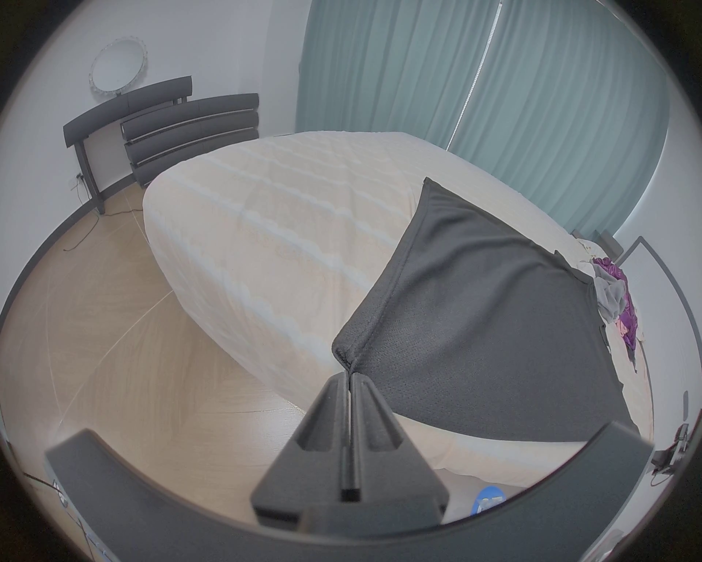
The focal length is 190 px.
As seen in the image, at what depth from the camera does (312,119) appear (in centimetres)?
164.7

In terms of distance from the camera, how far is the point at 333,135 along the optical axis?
1.803 ft

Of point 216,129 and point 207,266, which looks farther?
point 216,129

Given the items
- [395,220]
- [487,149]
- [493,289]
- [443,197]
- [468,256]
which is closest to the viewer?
[493,289]

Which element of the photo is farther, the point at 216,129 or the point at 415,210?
the point at 216,129

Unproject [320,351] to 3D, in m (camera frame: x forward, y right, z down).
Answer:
(0.143, -0.024, 0.055)

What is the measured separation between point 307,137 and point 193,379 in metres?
0.78

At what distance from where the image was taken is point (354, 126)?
1505 mm

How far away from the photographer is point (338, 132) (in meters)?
0.61

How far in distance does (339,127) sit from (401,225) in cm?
199.0

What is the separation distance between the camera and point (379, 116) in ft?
4.38

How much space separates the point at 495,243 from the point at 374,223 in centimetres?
20.7

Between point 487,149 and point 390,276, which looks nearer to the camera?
point 390,276

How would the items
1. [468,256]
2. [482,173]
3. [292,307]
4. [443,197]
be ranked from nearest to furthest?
[292,307], [468,256], [443,197], [482,173]

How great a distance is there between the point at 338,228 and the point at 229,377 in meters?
0.52

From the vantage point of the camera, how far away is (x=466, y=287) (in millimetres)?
189

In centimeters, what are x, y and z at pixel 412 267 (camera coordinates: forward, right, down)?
(18.4, 6.2, -1.4)

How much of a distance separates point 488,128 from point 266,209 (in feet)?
5.63

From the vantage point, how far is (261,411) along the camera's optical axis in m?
0.42

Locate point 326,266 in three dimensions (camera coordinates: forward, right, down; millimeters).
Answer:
(180, -23, -14)

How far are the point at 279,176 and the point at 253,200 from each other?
84mm

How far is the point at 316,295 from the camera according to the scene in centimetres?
16.2

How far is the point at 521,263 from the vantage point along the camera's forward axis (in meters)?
0.24
